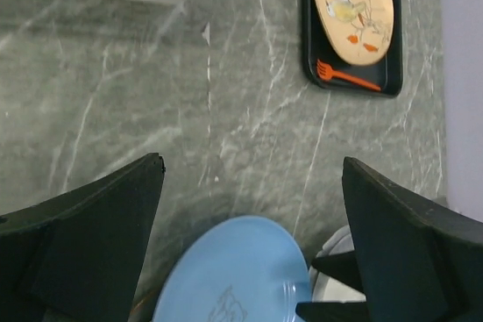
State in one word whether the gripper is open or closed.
Open
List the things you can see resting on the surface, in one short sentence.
There is a blue plate, a black tray holding an orange fork and a beige patterned plate, and a partly hidden white item.
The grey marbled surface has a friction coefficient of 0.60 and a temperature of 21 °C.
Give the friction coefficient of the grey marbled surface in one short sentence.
The grey marbled surface has a friction coefficient of 0.60.
How far does the blue plate seen at column 237, row 287 sit to either side of the jaws? Reply in plain English.
The side offset from the fingertips to the blue plate seen at column 237, row 287 works out to 1.0 inches to the left.
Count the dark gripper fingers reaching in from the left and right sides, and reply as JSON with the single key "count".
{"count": 2}
